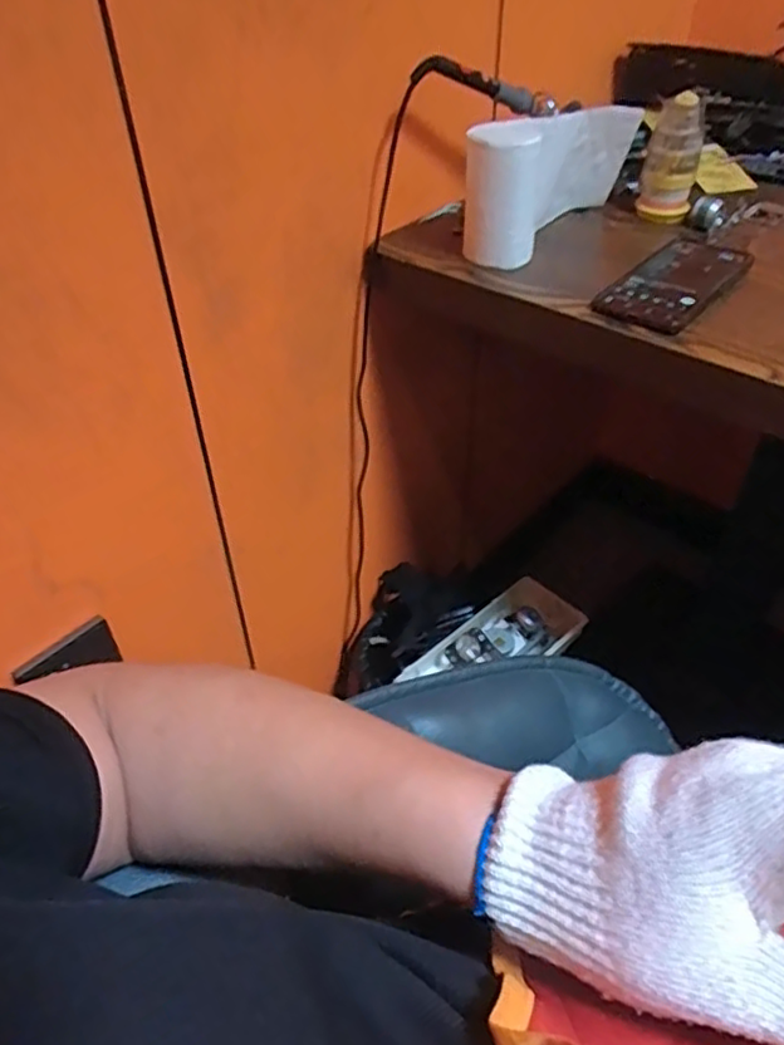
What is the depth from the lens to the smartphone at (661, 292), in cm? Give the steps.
Opposite edges: (590, 307), (752, 258)
Real span across the line of sight ≈ 13.9 cm
Apparent span = √((752 − 590)² + (307 − 258)²) = 169 px
Focal length ≈ 730 px
Distance = focal length × real span / apparent span = 730 × 13.9 / 169 = 60.0 cm
